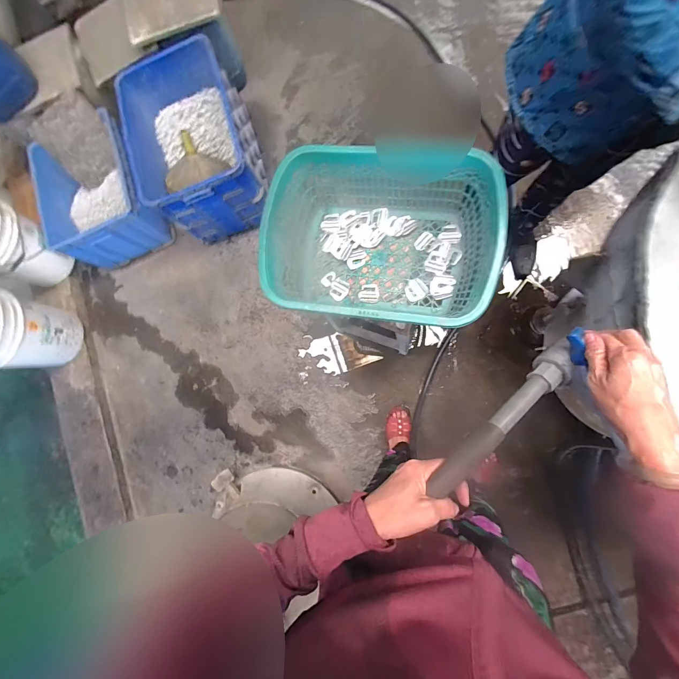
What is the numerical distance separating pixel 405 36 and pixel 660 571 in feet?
6.672

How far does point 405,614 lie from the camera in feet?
0.791

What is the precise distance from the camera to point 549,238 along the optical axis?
4.403 ft

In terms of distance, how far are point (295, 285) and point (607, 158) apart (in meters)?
0.822

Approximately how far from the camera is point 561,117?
24.07 inches

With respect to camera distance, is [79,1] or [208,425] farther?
[79,1]

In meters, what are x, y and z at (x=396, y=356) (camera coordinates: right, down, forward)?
(0.244, 0.073, 1.367)

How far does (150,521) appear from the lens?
143.2 cm

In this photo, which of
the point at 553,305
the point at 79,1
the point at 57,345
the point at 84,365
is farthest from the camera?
the point at 79,1

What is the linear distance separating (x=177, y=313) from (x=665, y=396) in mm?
1670

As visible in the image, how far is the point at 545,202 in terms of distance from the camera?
1098 millimetres

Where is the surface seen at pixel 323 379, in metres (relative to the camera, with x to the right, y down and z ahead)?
(-0.070, 0.175, 1.410)

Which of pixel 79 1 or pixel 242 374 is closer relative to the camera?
pixel 242 374

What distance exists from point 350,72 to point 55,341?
185.0 cm

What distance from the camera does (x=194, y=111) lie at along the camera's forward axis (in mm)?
1423

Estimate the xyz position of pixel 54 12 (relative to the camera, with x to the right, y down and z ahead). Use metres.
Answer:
(-1.554, -1.787, 1.742)

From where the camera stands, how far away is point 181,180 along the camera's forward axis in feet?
4.355

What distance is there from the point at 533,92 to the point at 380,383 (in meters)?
1.026

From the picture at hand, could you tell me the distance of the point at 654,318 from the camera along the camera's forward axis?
0.424 m

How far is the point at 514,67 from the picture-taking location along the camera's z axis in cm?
64.7

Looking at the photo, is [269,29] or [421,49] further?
[269,29]

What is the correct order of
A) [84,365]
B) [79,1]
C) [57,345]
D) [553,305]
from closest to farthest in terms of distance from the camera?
1. [553,305]
2. [57,345]
3. [84,365]
4. [79,1]

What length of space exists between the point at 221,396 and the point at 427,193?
121.4cm
